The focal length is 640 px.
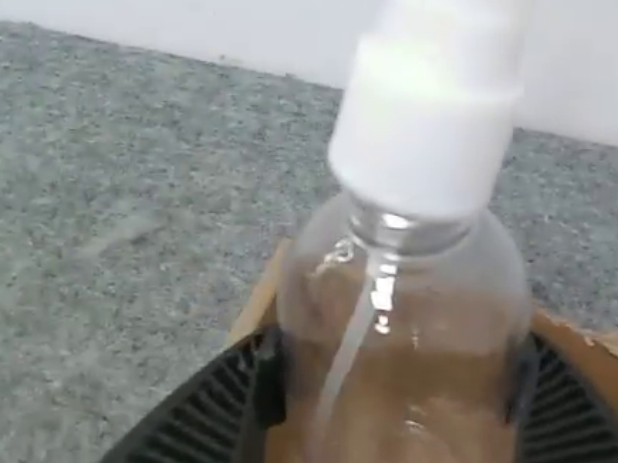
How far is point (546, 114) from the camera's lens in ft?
0.944

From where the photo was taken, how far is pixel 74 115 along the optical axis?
11.07 inches

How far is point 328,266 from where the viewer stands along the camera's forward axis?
0.106 meters

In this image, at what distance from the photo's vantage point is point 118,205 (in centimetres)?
24.6

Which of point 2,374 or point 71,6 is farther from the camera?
point 71,6

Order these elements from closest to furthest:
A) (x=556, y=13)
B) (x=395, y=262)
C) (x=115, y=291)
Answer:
(x=395, y=262), (x=115, y=291), (x=556, y=13)

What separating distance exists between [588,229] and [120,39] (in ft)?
0.770

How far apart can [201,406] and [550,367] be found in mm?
58

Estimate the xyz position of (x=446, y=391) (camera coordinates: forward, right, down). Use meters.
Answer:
(0.112, 0.024, 0.028)

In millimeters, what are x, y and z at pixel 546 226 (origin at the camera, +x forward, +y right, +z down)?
(248, 94, -2)

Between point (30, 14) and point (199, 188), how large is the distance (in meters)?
0.147

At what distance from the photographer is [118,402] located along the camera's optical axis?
19.3 centimetres

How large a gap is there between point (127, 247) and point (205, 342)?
0.050 metres

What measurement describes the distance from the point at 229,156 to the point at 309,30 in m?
0.073

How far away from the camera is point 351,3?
0.277 metres

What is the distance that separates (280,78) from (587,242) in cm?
15.9

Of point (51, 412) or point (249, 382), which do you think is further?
point (51, 412)

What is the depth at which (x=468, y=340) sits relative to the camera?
0.108 metres

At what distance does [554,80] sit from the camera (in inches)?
10.85

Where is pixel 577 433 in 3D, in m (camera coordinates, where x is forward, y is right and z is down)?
(0.090, 0.039, 0.029)

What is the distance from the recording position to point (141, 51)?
317 mm

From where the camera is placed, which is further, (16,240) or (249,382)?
(16,240)

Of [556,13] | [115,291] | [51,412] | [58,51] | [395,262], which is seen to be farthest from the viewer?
[58,51]
